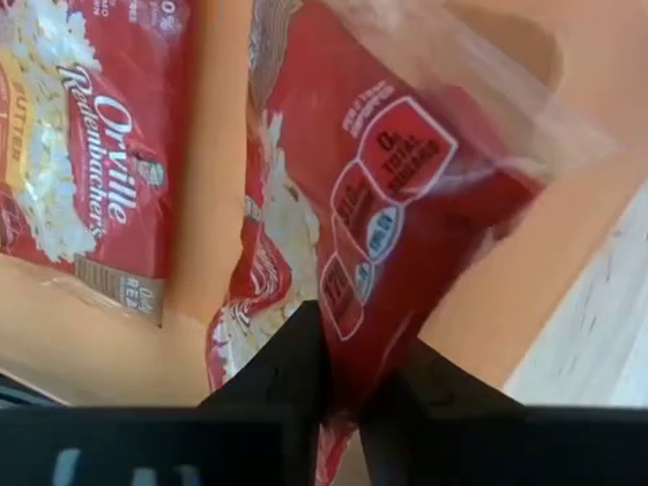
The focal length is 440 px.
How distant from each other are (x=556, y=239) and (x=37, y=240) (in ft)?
0.711

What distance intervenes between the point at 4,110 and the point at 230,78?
0.098 metres

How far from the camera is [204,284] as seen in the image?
198 millimetres

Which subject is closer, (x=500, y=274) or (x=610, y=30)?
(x=610, y=30)

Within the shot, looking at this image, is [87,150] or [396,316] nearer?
[396,316]

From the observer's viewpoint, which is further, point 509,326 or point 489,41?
point 509,326

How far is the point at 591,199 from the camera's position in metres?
0.152

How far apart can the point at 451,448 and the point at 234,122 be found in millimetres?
143

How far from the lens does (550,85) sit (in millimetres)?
141

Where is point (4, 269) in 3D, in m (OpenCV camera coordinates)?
(-0.182, 0.015, 0.231)

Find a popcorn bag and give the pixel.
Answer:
(375, 203)

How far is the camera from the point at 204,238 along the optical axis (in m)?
0.189

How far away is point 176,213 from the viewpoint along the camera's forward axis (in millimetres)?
183

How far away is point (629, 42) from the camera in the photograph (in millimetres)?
134

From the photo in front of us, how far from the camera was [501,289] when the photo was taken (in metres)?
0.171

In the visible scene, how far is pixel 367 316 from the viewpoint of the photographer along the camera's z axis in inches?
2.85

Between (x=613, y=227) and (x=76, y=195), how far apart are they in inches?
8.03

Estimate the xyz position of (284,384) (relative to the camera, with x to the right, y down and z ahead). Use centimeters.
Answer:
(-0.6, 2.1, 6.4)
